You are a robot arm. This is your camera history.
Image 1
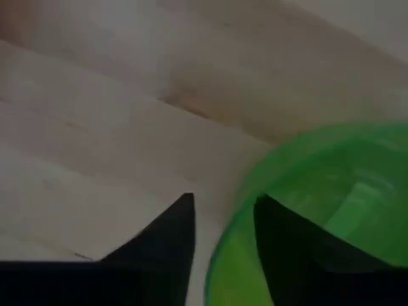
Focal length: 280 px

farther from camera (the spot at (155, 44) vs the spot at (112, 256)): The spot at (155, 44).
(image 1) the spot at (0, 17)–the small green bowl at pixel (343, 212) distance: 6.4 inches.
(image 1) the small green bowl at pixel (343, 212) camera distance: 4.8 inches.
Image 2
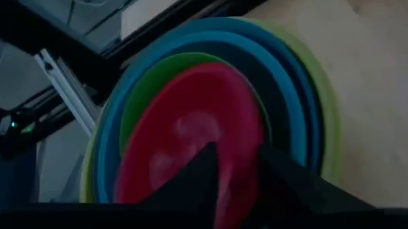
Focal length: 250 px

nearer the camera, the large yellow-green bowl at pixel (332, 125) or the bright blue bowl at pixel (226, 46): The large yellow-green bowl.
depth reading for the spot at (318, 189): 2.5 inches.
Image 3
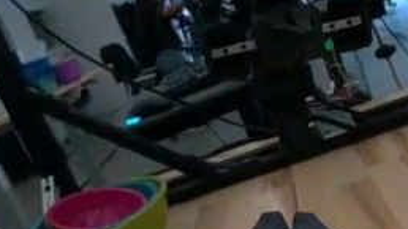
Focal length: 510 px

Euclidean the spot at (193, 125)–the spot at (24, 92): 18.7 inches.
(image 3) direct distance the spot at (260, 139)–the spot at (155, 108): 15.2 inches.
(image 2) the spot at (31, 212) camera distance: 1.4 inches.
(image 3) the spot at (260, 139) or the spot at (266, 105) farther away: The spot at (260, 139).
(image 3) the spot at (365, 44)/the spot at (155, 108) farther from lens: The spot at (155, 108).
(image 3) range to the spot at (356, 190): 22.7 inches.
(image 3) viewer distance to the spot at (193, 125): 45.6 inches.
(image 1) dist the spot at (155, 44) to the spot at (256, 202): 2.8 inches.
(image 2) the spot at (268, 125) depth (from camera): 4.9 inches.
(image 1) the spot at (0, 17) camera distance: 4.1 inches.
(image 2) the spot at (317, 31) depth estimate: 8.9 inches.
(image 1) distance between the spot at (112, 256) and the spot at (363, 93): 4.1 inches.
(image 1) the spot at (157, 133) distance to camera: 4.6 inches.
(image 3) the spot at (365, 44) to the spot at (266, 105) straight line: 7.6 inches.
